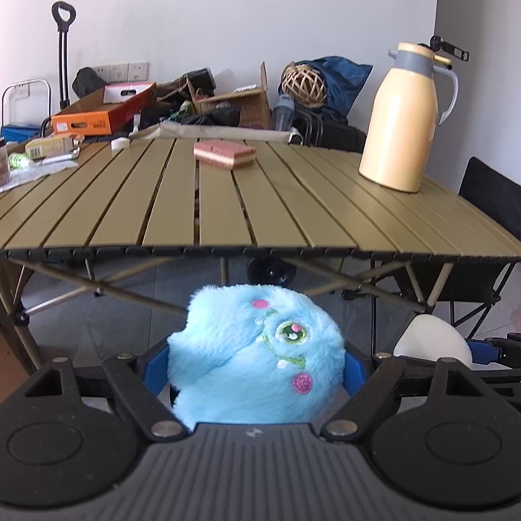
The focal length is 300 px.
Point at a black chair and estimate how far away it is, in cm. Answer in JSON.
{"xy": [502, 200], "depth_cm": 61.3}
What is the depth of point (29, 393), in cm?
6.3
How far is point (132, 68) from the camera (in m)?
0.991
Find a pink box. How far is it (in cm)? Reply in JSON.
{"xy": [223, 153], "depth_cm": 50.2}
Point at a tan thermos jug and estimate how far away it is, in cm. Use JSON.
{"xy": [403, 116], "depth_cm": 46.5}
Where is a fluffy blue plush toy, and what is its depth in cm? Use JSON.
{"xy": [257, 357], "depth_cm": 11.4}
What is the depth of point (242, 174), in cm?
49.6
